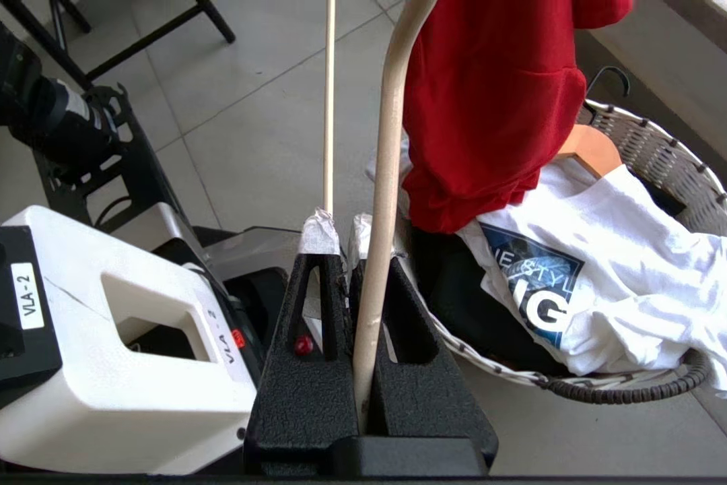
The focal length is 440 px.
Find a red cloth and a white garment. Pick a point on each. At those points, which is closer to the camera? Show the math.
Red cloth: pixel (496, 79), depth ~ 36.3 cm
White garment: pixel (613, 281), depth ~ 46.8 cm
Compare the depths: 36.3 < 46.8
Answer: red cloth
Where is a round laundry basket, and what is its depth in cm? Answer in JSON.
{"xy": [658, 157], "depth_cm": 52.7}
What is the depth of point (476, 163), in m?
0.443
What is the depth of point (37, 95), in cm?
48.4
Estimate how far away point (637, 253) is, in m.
0.470
